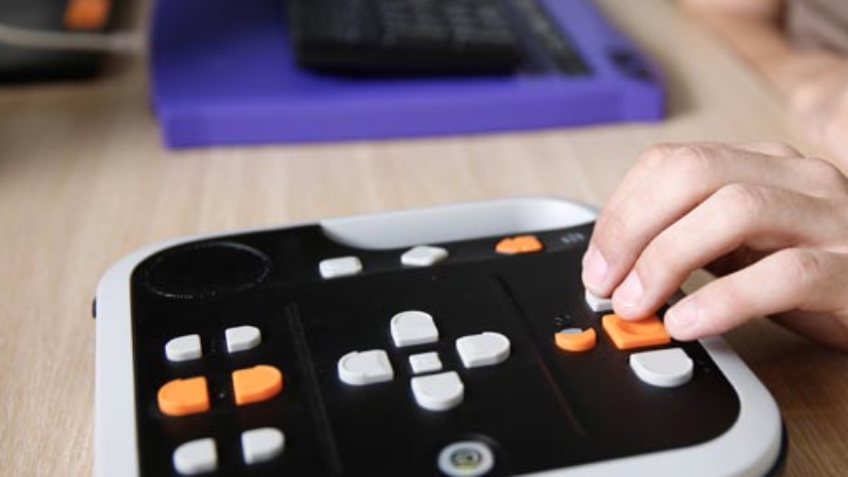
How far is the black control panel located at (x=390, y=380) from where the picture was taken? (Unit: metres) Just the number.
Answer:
0.577
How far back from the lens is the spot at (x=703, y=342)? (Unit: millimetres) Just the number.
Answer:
599
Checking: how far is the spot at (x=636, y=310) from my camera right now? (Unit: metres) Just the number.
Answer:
0.604
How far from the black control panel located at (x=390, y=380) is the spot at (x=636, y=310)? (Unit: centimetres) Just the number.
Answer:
9.4
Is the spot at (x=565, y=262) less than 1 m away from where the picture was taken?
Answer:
Yep.
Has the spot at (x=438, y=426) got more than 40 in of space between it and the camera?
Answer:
Nope.
